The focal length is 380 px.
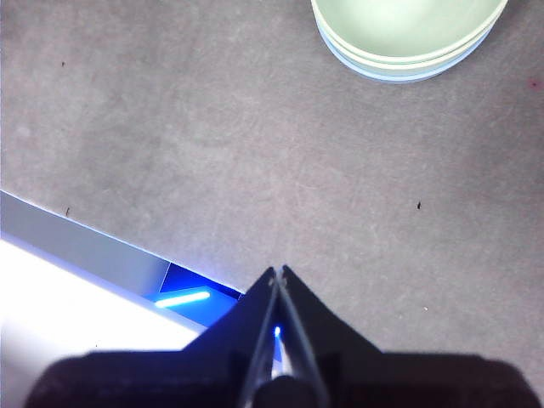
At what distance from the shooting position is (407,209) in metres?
0.331

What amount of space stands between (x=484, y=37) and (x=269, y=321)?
1.016 ft

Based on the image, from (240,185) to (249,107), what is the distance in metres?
0.075

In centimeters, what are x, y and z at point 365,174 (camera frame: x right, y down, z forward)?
(7.7, -2.5, 34.0)

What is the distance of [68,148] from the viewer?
1.343 ft

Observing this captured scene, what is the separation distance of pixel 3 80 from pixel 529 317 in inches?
22.62

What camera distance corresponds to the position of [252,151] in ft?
1.194

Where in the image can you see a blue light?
(184,297)

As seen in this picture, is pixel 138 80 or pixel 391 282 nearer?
pixel 391 282

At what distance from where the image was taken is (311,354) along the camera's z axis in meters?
0.079

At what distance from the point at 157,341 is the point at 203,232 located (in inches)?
4.67

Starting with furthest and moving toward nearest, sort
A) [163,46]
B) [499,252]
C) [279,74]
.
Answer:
[163,46] → [279,74] → [499,252]

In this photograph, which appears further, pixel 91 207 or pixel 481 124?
pixel 91 207

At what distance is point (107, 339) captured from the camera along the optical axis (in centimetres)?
39.2

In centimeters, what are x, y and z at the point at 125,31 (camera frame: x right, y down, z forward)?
(-15.9, -17.7, 39.9)

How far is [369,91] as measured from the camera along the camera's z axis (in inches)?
13.47

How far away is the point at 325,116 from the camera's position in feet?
1.148

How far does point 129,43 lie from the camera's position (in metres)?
0.398
